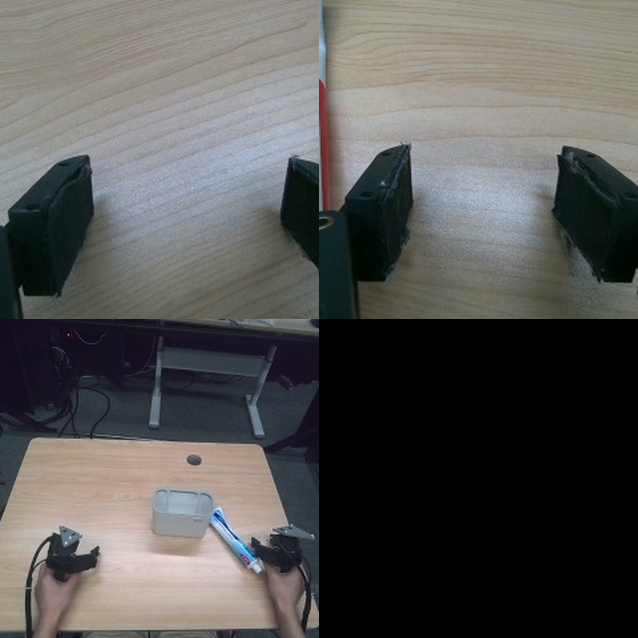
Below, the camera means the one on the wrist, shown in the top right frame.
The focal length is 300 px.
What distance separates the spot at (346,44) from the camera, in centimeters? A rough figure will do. 15
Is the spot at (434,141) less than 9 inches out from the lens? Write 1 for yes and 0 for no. 1
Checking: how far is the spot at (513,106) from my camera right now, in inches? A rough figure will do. 5
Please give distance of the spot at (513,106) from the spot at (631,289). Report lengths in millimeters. 81
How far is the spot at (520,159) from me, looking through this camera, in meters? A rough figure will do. 0.12
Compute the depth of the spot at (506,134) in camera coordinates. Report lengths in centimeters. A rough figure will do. 12
